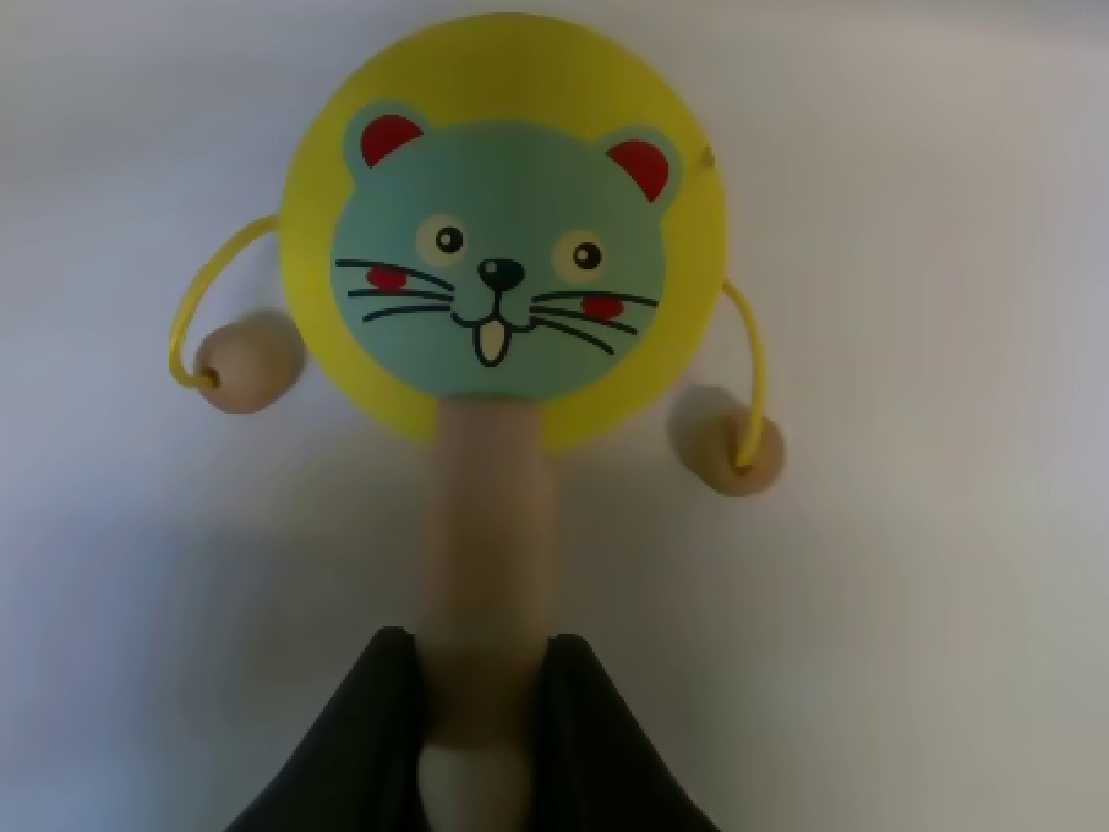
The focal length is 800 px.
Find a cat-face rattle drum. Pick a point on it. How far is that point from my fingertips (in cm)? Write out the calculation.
Where the fingertips would meet: pixel (480, 645), depth ≈ 9.9 cm
Cat-face rattle drum: pixel (500, 221), depth ≈ 9.1 cm
Ahead = object depth - fingertip depth = 9.1 - 9.9 = -0.8 cm
Right of the fingertips ≈ 0.2 cm
Down from the fingertips ≈ -5.1 cm
Distance = sqrt(ahead^2 + right^2 + down^2) = sqrt((-0.8)^2 + 0.2^2 + (-5.1)^2) = 5.2 cm
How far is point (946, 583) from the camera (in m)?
0.110
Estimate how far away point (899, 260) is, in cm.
11.9
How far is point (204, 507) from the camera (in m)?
0.105
